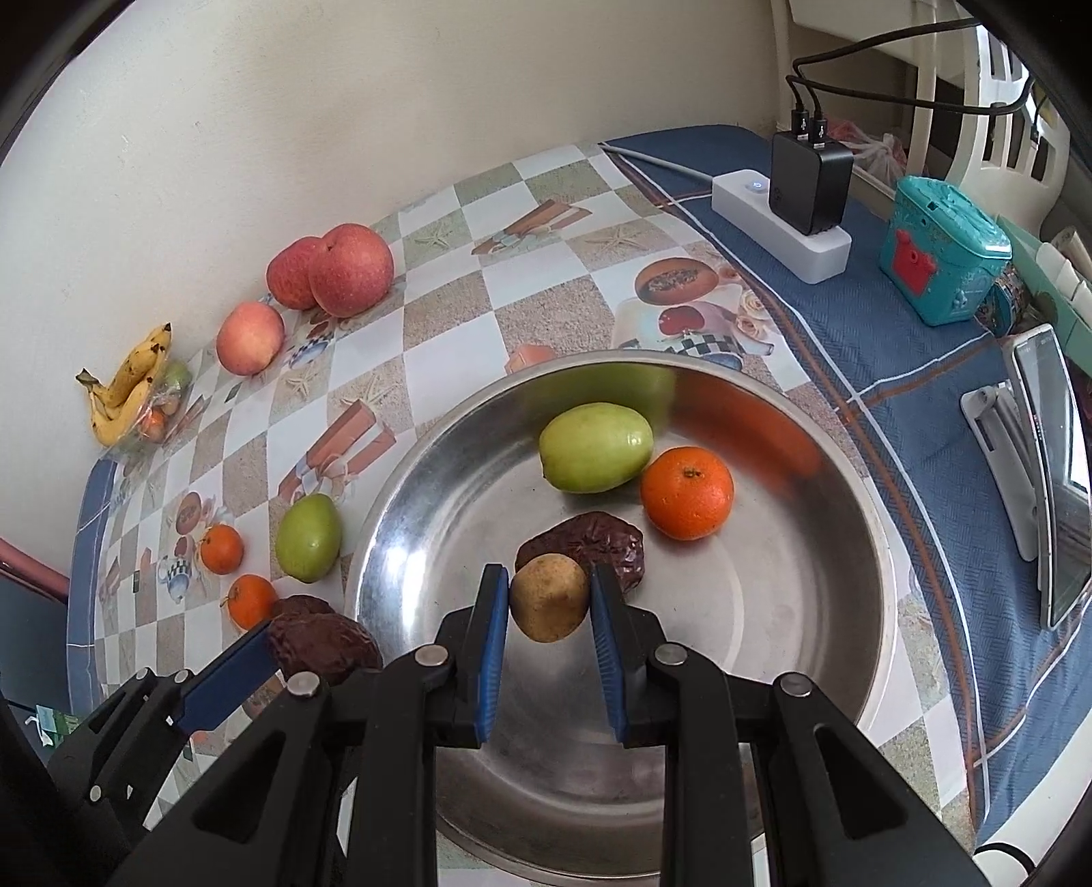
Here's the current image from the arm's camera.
Considering only the image's vertical axis, to reach the black charger, which way does the green fruit at pixel (x=596, y=447) need to move? -> Up
Using the small tan round fruit at pixel (x=549, y=598) as the baseline, is the green fruit at pixel (x=596, y=447) closer to the camera or farther from it? -> Farther
Which way across the photo must the black charger be dragged so that it reaches the small tan round fruit at pixel (x=549, y=598)? Answer right or left. -> Left
To land on the mandarin, should the black charger move up or down on screen? -> Down
which way does the black charger need to move to get to the green fruit at pixel (x=596, y=447)? left or right? -> Left
which way does the green fruit at pixel (x=596, y=447) need to move to get to the bowl at pixel (x=819, y=614)? left or right? -> Right
Would getting the small tan round fruit at pixel (x=549, y=598) to the black charger involve moving it closer to the camera or farther from the camera? -> Farther
